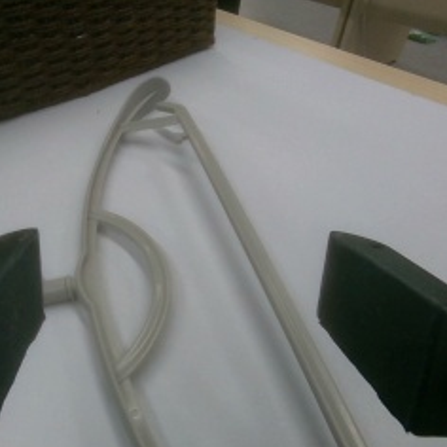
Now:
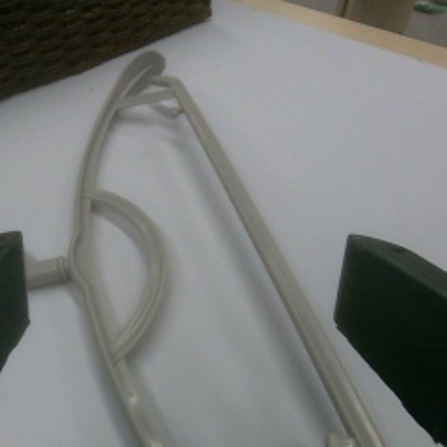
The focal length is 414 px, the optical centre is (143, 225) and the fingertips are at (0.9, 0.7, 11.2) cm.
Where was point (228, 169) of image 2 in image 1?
[230, 195]
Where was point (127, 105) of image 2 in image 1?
[133, 128]
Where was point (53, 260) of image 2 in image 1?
[61, 279]
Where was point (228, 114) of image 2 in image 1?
[230, 141]
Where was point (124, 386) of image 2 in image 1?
[129, 404]
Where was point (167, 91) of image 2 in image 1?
[172, 117]
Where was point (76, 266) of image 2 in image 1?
[83, 285]
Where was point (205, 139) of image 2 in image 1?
[208, 165]
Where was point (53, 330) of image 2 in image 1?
[61, 349]
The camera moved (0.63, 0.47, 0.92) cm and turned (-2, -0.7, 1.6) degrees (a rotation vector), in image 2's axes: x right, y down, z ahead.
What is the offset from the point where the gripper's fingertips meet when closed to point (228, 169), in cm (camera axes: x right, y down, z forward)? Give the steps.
Match in image 1: (230, 195)
Lens distortion: small
Without the rotation = (230, 195) rotated by (2, 0.7, -1.6) degrees = (235, 178)
Shift in y = 178 - 169 = 9 px, too small to triangulate
Depth by eye ≈ 27.3 cm
Right of the camera = (x - centre x) · depth / focal length = (228 - 143) · 27.3 / 414 = 5.6 cm
Down from the camera = (y - centre y) · depth / focal length = (169 - 225) · 27.3 / 414 = -3.7 cm
Offset = (right, down, depth) - fingertips = (5.6, -3.7, 27.3) - (0.9, 0.7, 11.2) = (4.7, -4.4, 16.1) cm
Between the fingers? no
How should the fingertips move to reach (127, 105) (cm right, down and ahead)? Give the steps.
Match in image 1: (133, 128)
Lens distortion: small
Without the rotation = (133, 128) rotated by (2, 0.7, -1.6) degrees = (135, 113)
Shift in x = 135 - 127 = 8 px, too small to triangulate
Depth by eye ≈ 33.1 cm
Right of the camera = (x - centre x) · depth / focal length = (127 - 143) · 33.1 / 414 = -1.3 cm
Down from the camera = (y - centre y) · depth / focal length = (105 - 225) · 33.1 / 414 = -9.6 cm
Offset = (right, down, depth) - fingertips = (-1.3, -9.6, 33.1) - (0.9, 0.7, 11.2) = (-2.2, -10.3, 21.9) cm
Between the fingers? no
